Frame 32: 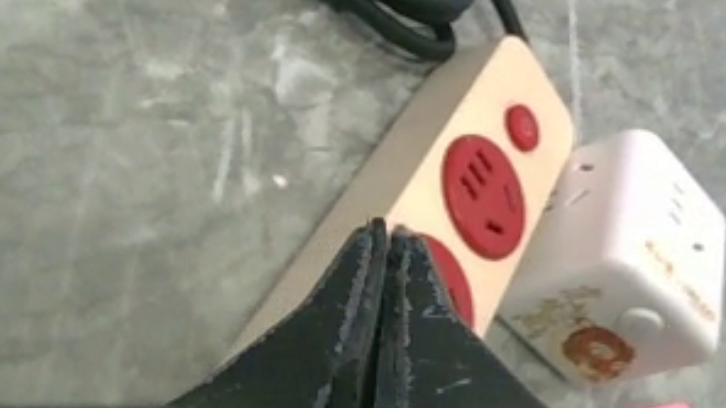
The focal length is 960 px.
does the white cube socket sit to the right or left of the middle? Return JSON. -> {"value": "right"}
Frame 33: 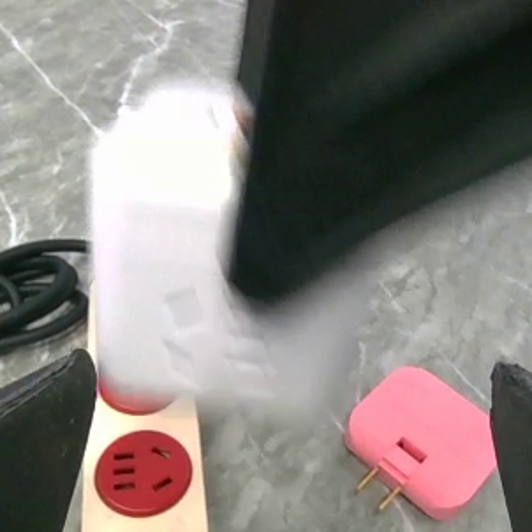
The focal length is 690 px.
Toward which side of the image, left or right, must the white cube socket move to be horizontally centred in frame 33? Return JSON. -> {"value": "right"}
